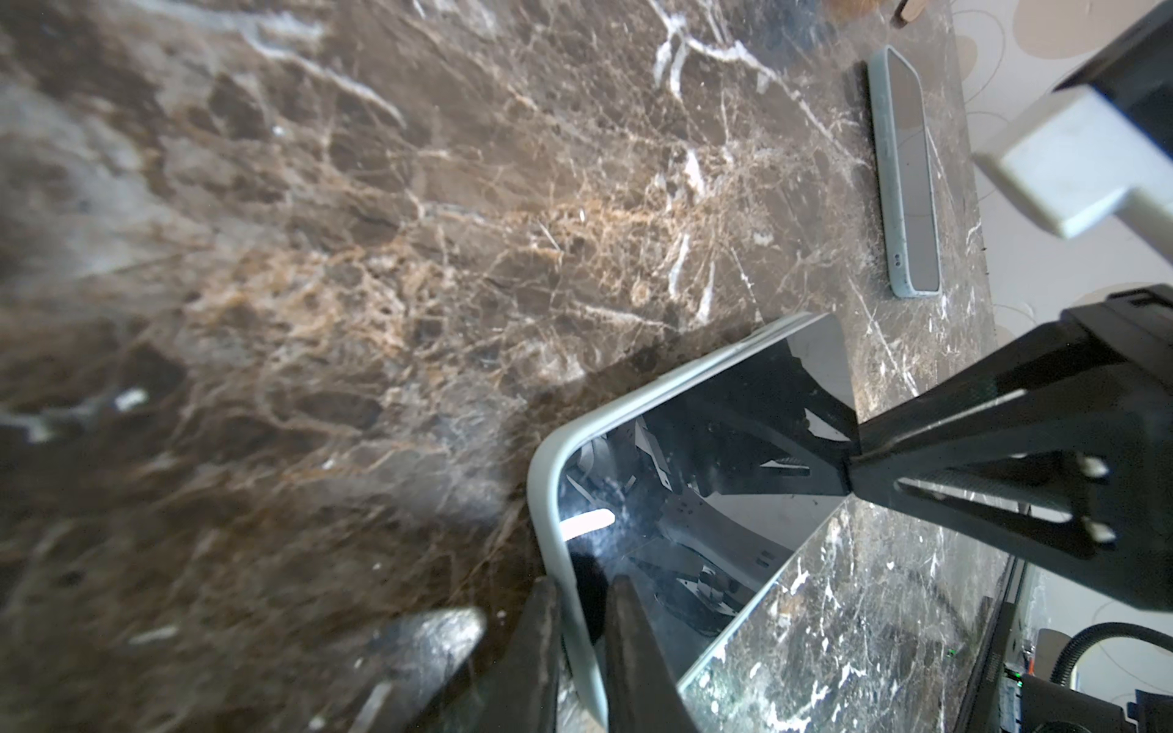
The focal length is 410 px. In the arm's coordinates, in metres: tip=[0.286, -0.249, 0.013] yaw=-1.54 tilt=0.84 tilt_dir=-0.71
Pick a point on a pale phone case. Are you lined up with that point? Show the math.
Pale phone case: pixel (544, 501)
Spot straight below the gripper: (577, 604)
Gap right in the image ~ -0.008 m
Gap up in the image ~ 0.022 m
Image right, in the arm's axes = (cos(yaw), sin(yaw)) = (cos(-1.54), sin(-1.54)) = (0.031, -1.000)
Image up, in the arm's axes = (-sin(yaw), cos(yaw)) = (1.000, 0.031)
Move = gap right * image right + gap up * image up = -0.008 * (0.031, -1.000) + 0.022 * (1.000, 0.031) = (0.022, 0.009) m
New position = tip + move = (0.286, -0.249) + (0.022, 0.009) = (0.308, -0.240) m
Length of the move = sqrt(0.022**2 + 0.009**2) = 0.024 m
Lined up (within 0.02 m)? 0.024 >= 0.02, so no
